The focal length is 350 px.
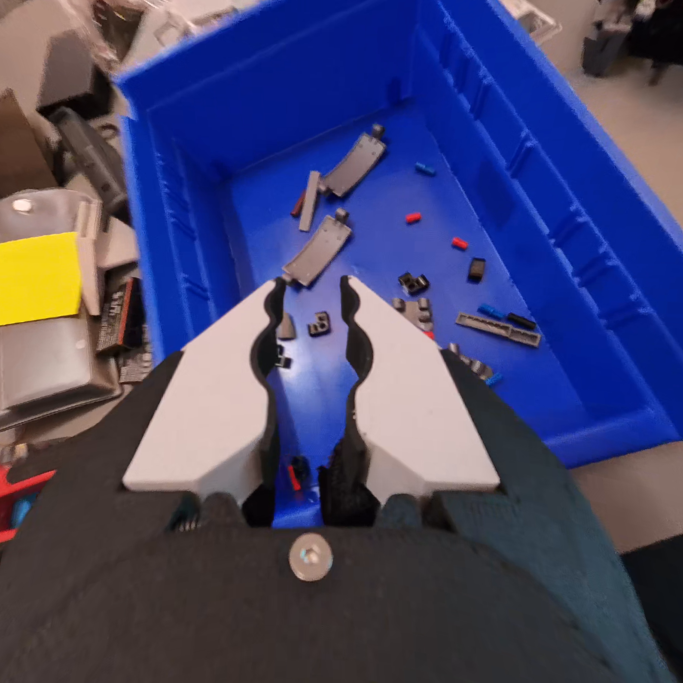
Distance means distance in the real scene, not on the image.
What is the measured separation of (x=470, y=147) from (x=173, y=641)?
0.874 feet

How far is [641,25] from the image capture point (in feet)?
0.780

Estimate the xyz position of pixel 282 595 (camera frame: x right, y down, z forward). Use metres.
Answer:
(-0.008, 0.033, 0.048)

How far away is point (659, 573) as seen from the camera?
0.243 meters

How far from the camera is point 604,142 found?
5.62 inches

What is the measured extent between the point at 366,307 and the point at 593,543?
74mm

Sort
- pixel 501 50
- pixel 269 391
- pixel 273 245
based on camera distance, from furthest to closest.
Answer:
pixel 273 245
pixel 501 50
pixel 269 391

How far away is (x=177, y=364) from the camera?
0.283ft

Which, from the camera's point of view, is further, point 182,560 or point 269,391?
point 269,391

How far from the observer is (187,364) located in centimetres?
8.7

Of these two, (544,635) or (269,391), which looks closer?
(544,635)

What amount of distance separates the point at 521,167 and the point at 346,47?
14.9cm

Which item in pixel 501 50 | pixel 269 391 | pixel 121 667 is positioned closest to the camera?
pixel 121 667

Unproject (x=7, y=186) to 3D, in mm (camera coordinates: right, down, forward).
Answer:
(-336, -156, 308)

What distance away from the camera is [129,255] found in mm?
268

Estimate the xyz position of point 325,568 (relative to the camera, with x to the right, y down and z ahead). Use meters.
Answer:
(-0.003, 0.032, 0.052)

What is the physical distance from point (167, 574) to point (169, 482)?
0.68 inches

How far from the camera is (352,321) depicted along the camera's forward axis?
0.105 metres

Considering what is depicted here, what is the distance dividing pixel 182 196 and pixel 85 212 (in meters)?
0.114

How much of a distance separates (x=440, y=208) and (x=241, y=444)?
239 millimetres

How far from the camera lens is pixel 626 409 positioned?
18.3 centimetres

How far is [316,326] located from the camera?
246 millimetres

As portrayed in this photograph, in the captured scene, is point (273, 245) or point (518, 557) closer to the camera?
point (518, 557)
